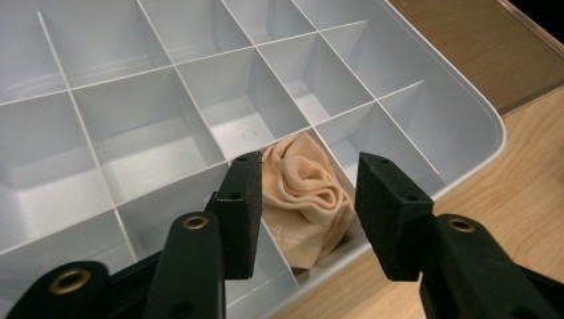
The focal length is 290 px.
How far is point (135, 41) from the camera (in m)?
0.238
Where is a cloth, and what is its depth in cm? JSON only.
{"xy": [309, 193], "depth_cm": 16.3}
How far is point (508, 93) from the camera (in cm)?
35.3
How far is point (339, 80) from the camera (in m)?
0.242
